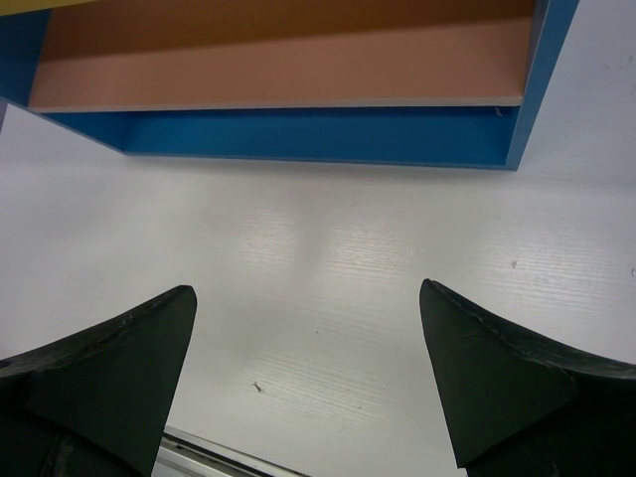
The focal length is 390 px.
**Question:** Does the point at column 383, row 39 appear deeper in the image than the point at column 484, row 384? (yes/no)
**Answer:** Yes

**Question:** What's the depth to the point at column 282, row 433?
**Answer:** ~40.7 centimetres

**Question:** Next: the point at column 407, row 246 or the point at column 74, row 227, which is closer to the camera?
**Answer:** The point at column 407, row 246

**Question:** In three-dimensional space, how far apart are the point at column 282, row 433 and the point at column 74, row 227?
**Answer:** ~41.7 centimetres

**Question:** Calculate the distance from the point at column 484, row 384 to the point at column 155, row 212.
**Answer:** ~49.8 centimetres

**Question:** Compute the depth of the point at column 155, row 212 in camera coordinates.
**Answer:** ~51.4 centimetres

